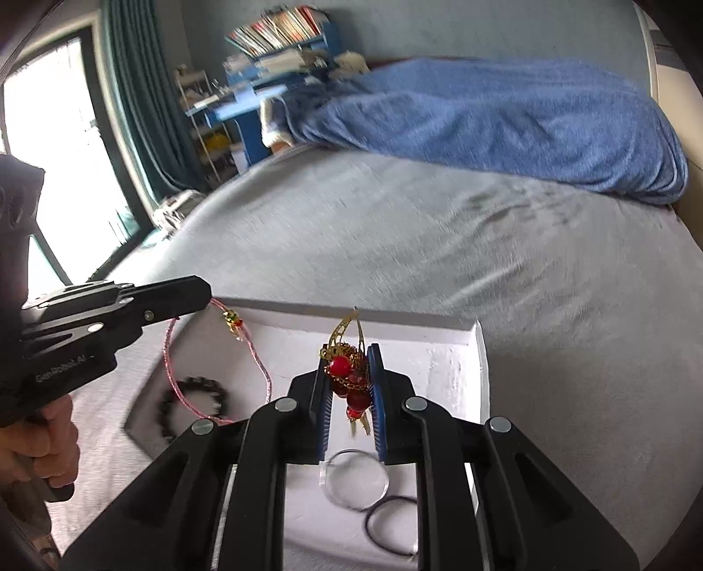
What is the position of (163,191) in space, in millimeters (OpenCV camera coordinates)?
(-1276, -667, 1464)

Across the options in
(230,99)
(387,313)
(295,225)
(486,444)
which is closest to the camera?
(486,444)

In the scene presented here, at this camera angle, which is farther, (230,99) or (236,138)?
(236,138)

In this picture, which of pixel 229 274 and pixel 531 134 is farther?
pixel 531 134

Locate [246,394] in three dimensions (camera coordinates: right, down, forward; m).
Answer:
(-0.094, 0.098, 0.223)

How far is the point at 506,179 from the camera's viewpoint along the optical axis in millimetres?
515

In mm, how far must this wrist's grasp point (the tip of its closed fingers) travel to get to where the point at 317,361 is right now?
118

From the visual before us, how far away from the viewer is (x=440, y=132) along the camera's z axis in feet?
1.965

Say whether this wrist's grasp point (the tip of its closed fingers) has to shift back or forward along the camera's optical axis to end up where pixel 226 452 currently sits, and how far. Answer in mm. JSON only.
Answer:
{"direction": "back", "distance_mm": 66}

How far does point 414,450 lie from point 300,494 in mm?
144

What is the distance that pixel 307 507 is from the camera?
0.142 metres

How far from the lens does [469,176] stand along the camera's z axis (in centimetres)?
54.1

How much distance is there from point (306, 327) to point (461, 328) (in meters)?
0.144

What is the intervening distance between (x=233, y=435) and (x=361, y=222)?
381mm

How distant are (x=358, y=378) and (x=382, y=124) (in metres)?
0.779

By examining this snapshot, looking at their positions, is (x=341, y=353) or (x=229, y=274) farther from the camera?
(x=229, y=274)

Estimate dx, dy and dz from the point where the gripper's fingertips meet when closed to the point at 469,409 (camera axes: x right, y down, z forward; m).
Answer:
(0.090, 0.055, 0.045)

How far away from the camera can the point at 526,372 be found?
7.55 inches

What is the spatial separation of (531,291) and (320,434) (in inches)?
11.35

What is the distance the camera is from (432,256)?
12.87 inches

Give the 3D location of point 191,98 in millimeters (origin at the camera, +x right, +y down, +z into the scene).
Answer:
(-1146, -1392, 1362)

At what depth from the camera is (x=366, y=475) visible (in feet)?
0.515

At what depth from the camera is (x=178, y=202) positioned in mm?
1372

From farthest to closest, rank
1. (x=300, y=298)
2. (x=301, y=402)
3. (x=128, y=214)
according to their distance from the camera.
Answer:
1. (x=128, y=214)
2. (x=300, y=298)
3. (x=301, y=402)

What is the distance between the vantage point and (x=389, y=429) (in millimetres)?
71

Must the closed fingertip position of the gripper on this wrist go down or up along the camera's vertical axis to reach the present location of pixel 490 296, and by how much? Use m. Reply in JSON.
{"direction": "up", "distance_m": 0.028}

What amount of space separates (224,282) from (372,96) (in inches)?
28.87
